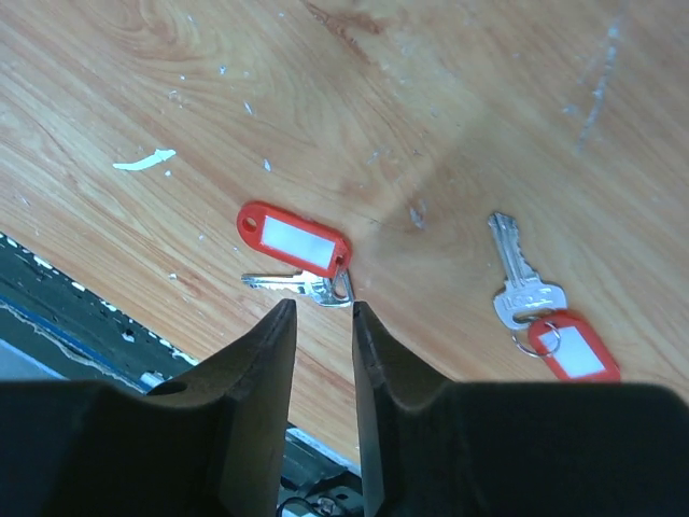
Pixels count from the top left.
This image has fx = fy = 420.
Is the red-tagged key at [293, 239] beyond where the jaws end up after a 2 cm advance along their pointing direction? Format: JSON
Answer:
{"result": true}
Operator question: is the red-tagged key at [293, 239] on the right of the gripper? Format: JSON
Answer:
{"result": false}
